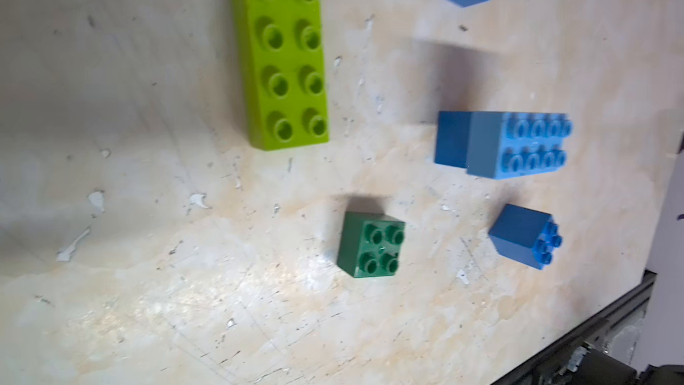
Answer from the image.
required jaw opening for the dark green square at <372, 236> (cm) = 3.5
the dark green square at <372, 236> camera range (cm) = 18.7
